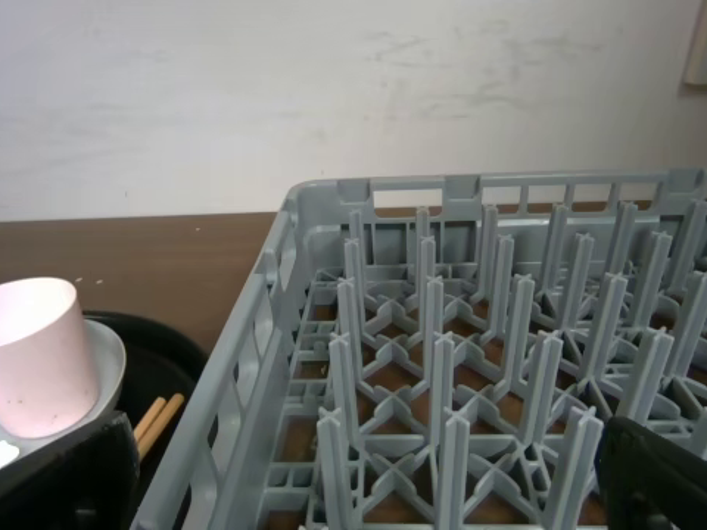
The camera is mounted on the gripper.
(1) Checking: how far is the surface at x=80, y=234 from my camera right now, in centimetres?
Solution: 61.1
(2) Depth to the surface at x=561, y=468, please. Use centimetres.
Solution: 20.7
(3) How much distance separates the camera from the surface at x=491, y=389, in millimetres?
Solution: 316
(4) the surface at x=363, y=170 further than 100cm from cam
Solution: no
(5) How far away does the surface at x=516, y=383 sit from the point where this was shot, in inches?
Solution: 12.5
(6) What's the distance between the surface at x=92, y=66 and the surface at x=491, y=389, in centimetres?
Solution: 56.5
